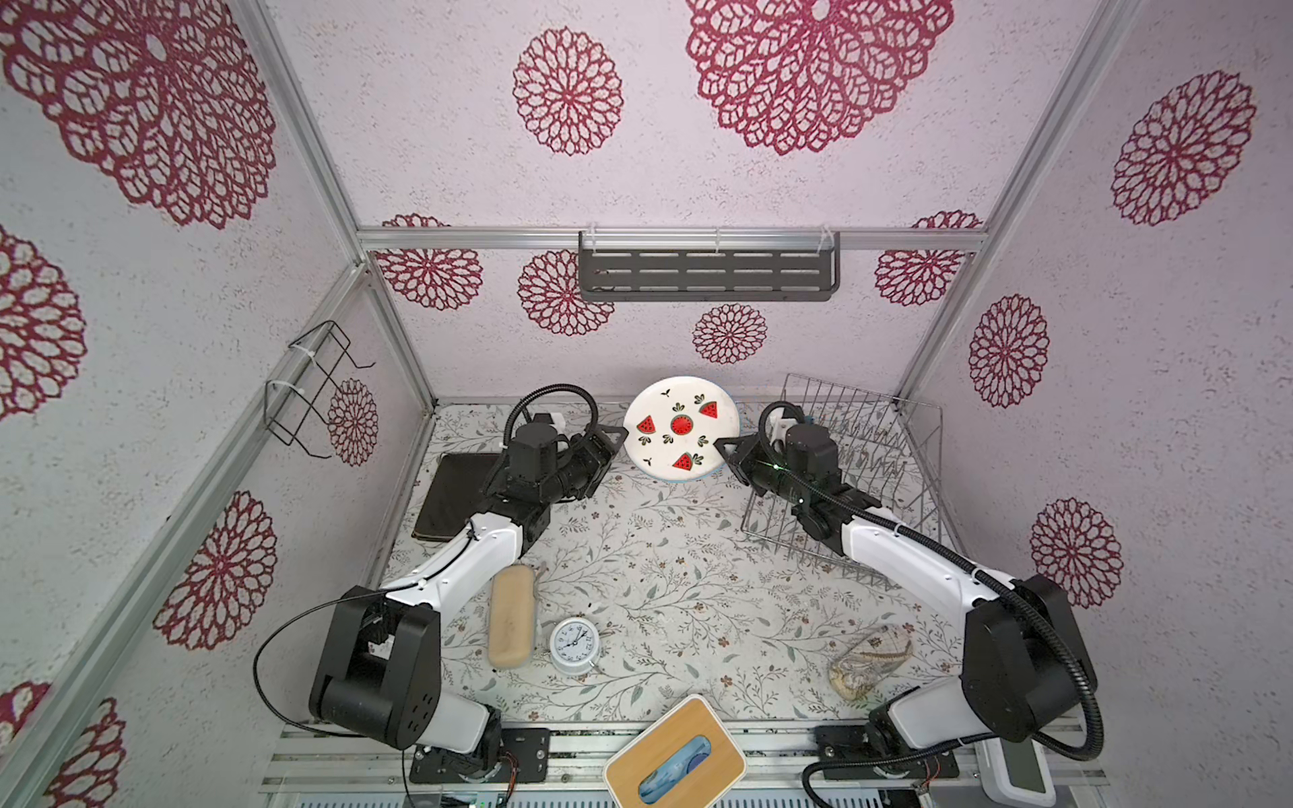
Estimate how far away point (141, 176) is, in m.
0.554
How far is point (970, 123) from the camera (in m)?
0.818
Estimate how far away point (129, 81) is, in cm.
53.9
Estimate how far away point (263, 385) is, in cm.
72.8
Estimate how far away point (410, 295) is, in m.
1.053
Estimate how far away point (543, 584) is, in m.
0.936
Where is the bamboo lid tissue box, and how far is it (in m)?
(681, 755), 0.725 m
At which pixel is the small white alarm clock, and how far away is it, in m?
(574, 644), 0.829 m
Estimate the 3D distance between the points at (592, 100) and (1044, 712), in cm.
95.0
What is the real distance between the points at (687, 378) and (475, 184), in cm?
50.4
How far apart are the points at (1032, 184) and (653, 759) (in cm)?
111.2
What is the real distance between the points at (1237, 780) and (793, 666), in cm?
51.1
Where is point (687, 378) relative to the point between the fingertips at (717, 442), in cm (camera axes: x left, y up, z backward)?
4.7, 11.4, -3.5
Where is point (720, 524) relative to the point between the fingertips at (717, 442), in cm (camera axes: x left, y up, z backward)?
-3.0, -16.6, -16.9
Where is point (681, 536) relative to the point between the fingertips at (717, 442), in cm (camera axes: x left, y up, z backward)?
5.1, -18.8, -15.1
